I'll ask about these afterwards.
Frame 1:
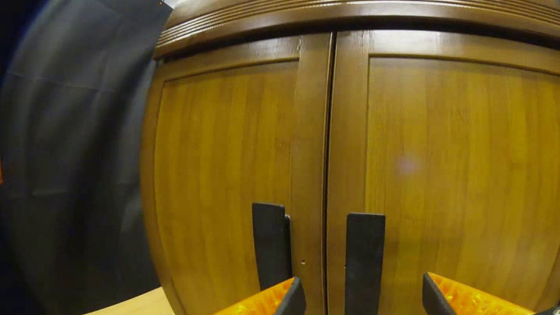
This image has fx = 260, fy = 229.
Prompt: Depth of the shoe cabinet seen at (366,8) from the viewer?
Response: Around 0.206m.

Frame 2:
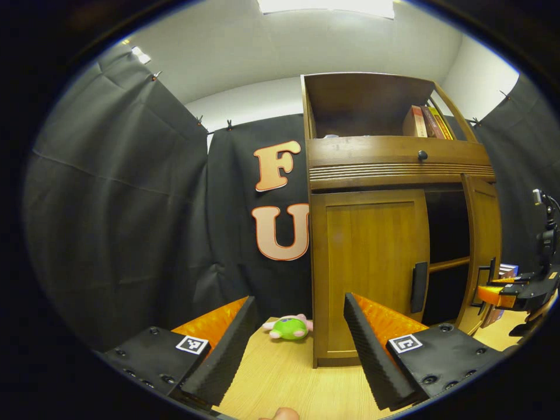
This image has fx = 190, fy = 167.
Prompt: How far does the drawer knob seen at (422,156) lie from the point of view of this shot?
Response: Around 0.336m.

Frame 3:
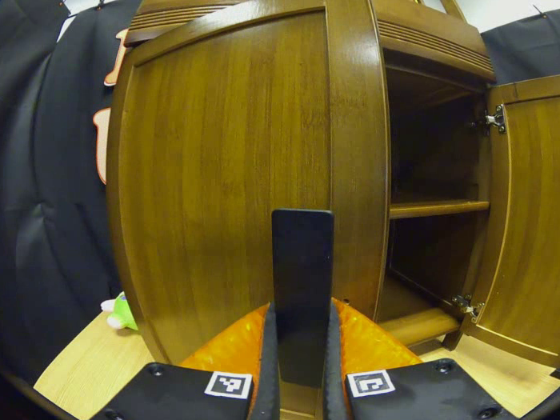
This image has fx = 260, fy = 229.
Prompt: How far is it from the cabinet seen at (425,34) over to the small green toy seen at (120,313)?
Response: Around 0.881m.

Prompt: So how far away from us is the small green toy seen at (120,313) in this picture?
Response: Around 0.488m.

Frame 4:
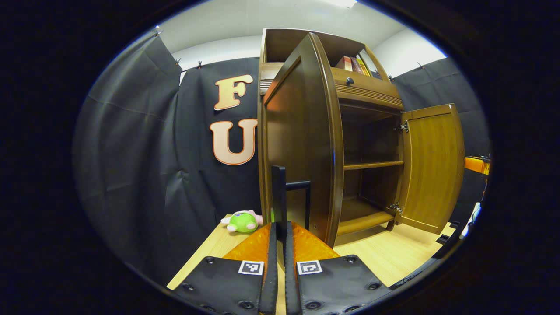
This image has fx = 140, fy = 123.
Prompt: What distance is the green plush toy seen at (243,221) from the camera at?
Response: Around 0.599m.

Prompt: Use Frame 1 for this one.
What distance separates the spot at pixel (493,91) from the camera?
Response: Around 0.160m.

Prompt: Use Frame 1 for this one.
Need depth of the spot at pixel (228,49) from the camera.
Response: Around 0.291m.

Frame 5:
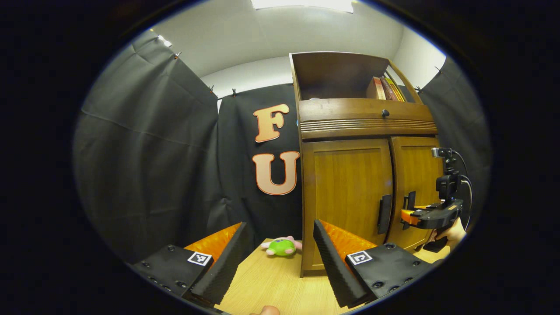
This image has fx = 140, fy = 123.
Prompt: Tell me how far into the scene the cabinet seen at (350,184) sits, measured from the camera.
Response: Around 0.359m.

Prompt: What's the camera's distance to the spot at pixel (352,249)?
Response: Around 0.074m.

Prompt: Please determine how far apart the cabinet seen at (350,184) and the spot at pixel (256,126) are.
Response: Around 0.845m.

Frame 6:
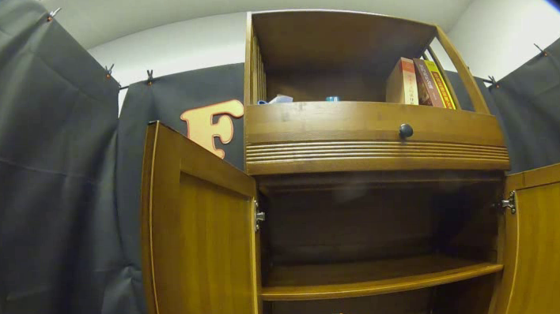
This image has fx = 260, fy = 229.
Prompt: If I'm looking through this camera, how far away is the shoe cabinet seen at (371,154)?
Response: Around 0.422m.

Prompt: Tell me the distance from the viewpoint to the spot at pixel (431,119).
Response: Around 0.446m.

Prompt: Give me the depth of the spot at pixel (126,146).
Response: Around 0.960m.

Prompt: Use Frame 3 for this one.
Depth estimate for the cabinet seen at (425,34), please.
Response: Around 0.247m.

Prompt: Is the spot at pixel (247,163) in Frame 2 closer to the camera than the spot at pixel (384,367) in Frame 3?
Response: No.

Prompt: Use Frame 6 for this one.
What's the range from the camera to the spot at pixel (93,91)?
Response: Around 0.809m.

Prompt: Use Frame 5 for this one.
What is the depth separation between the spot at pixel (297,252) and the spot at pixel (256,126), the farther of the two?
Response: Around 0.413m.

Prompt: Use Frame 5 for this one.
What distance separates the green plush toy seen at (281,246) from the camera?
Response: Around 0.599m.

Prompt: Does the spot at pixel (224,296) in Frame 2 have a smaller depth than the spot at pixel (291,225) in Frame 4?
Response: No.

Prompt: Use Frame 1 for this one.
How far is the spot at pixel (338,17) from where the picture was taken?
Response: Around 0.218m.

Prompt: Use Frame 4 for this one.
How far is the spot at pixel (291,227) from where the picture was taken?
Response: Around 0.113m.

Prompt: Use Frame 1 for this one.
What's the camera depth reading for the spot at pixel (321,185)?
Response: Around 0.236m.

